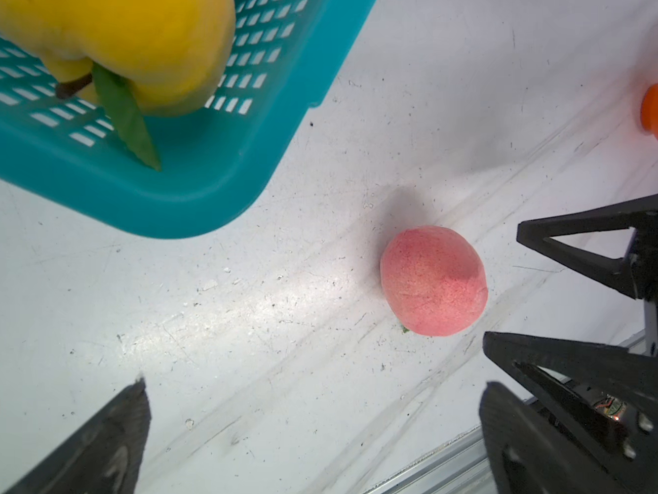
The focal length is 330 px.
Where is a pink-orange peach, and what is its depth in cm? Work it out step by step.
Position in the image: (430, 264)
Edge pixels: (383, 288), (485, 274)
Size in pixels = sqrt((485 - 383)^2 + (288 - 274)^2) = 103 px
True size ≈ 6.9 cm
Depth = focal length * true size / size in pixels = 330 * 6.9 / 103 = 22.1 cm
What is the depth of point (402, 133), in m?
0.259
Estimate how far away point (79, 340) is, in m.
0.194
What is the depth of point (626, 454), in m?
0.146
